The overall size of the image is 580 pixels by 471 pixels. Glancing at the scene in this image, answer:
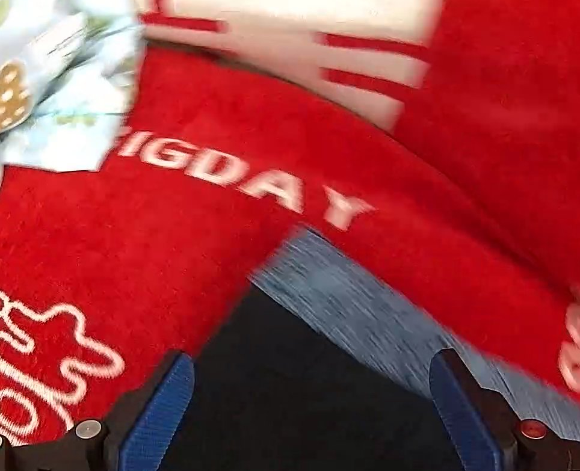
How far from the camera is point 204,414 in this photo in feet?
0.539

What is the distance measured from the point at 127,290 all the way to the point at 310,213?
11.5cm

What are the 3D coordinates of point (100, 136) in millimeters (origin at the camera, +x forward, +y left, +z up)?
(229, 133, 70)

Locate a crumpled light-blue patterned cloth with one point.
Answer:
(7, 43)

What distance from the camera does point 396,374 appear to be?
177mm

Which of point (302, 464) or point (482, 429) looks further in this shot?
point (302, 464)

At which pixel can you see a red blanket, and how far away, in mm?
(188, 235), 207 mm

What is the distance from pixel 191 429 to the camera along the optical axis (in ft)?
0.525

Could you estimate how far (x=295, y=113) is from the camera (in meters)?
0.247

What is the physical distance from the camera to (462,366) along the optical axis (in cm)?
9.8

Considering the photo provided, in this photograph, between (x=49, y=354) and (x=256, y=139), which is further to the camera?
(x=256, y=139)

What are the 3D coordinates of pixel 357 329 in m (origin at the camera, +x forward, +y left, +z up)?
(0.188, -0.035, -0.049)

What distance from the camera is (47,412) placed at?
6.07 inches

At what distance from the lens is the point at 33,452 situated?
2.48 inches

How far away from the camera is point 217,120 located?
245 mm

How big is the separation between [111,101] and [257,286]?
17.3 centimetres

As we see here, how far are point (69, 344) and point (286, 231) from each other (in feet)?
0.463

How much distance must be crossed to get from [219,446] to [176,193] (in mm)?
145

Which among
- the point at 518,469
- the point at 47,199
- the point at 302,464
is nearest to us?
the point at 518,469
